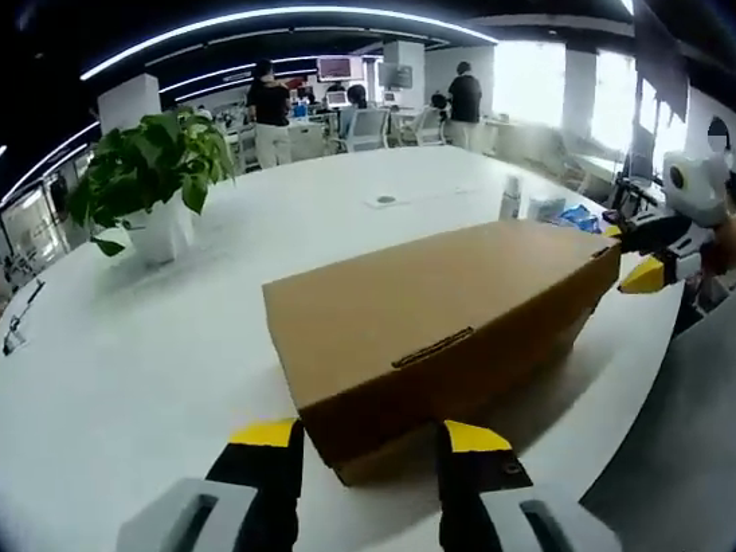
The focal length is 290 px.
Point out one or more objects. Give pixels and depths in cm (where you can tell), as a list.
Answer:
- white table (130,360)
- shoe box (447,324): 12.2 cm

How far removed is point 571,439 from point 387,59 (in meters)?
6.594

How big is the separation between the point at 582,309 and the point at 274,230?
507mm

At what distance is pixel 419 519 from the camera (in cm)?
14.3

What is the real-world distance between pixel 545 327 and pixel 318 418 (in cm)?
13.7

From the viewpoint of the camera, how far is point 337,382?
98mm

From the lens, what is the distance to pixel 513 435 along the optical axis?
0.189 metres

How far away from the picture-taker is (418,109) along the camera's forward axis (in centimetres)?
331.2

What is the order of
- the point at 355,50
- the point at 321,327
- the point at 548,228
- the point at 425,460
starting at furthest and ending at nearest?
the point at 355,50, the point at 548,228, the point at 425,460, the point at 321,327

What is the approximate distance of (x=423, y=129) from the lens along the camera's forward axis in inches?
112.03

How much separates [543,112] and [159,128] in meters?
5.073

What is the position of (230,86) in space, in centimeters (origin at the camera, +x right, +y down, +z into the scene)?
(-309.5, -431.7, 477.5)

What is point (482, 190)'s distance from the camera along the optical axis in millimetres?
681

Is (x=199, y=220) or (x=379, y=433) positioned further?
(x=199, y=220)

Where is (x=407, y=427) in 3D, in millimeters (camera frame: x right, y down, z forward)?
(17, 65, 108)

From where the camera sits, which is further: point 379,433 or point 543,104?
point 543,104

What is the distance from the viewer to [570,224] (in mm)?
424

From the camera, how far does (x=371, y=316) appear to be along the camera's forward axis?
5.43 inches
